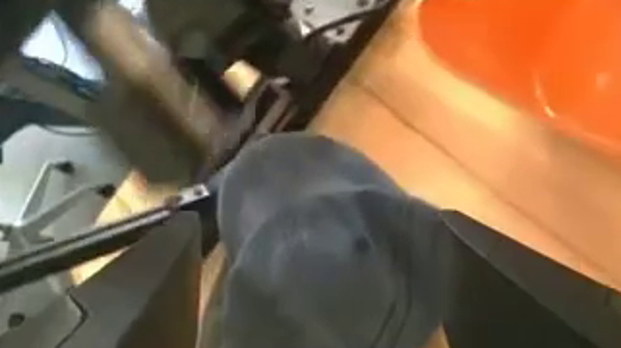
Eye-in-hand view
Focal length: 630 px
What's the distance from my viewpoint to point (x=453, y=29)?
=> 375 mm.
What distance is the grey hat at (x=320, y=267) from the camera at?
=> 382 mm.
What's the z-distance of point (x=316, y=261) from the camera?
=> 383 mm.
